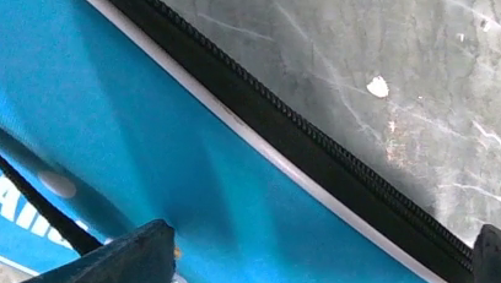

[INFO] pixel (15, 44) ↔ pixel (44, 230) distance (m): 0.07
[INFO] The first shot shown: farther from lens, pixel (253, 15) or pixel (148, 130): pixel (253, 15)
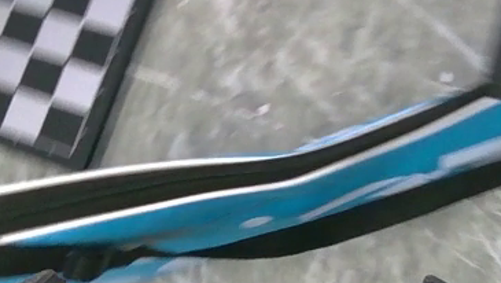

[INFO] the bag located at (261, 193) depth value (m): 0.27
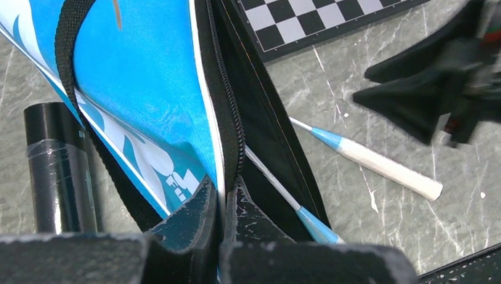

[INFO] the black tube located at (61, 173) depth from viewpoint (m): 0.37
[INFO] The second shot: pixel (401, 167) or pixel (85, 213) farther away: pixel (401, 167)
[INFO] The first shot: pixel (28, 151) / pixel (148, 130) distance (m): 0.03
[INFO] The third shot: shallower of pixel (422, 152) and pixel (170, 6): pixel (170, 6)
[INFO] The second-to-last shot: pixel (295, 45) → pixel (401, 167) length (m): 0.21
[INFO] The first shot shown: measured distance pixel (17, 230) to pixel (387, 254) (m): 0.12
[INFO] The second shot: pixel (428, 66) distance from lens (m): 0.46
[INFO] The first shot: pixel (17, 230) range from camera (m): 0.19
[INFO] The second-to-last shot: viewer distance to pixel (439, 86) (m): 0.46
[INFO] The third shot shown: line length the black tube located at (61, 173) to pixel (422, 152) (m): 0.51
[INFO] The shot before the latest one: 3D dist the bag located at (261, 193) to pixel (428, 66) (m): 0.25
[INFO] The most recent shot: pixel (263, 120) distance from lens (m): 0.27
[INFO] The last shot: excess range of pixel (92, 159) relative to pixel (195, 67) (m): 0.29
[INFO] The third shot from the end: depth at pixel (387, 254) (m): 0.15
